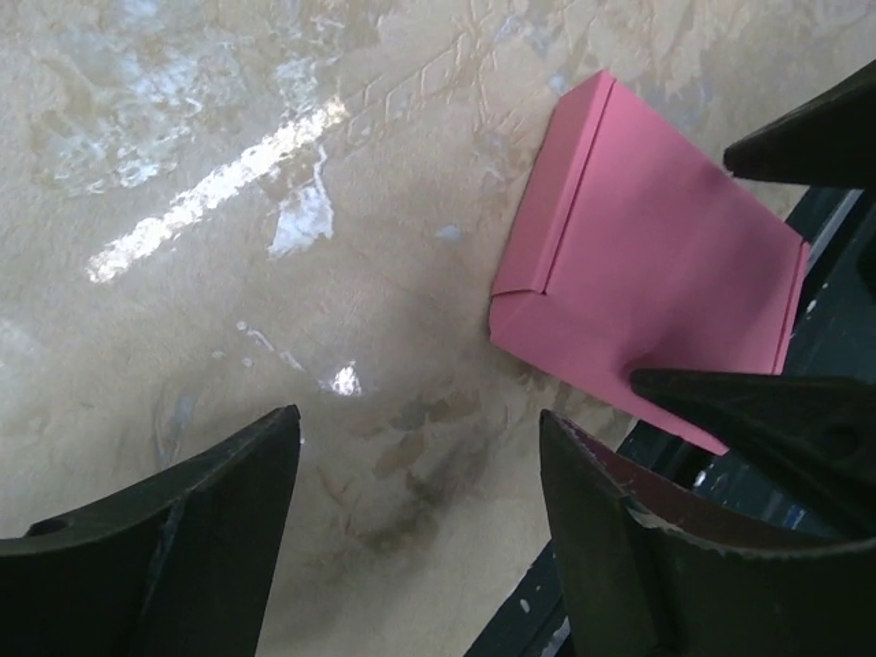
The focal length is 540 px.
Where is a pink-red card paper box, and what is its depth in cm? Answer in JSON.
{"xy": [643, 260], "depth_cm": 18.1}
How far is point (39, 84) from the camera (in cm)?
12.8
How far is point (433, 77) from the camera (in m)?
0.176
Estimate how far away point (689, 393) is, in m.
0.150
